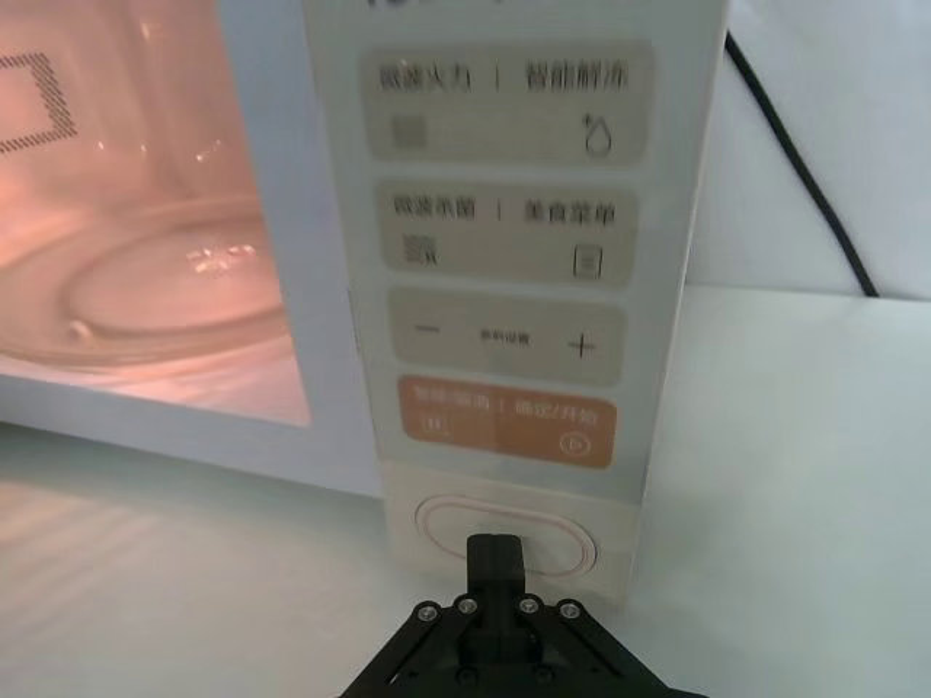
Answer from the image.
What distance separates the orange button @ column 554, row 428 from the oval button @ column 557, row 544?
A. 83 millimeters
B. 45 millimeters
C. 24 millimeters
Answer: B.
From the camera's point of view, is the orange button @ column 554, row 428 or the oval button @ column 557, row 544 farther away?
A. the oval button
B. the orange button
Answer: A.
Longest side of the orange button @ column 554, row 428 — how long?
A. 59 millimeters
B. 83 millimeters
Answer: A.
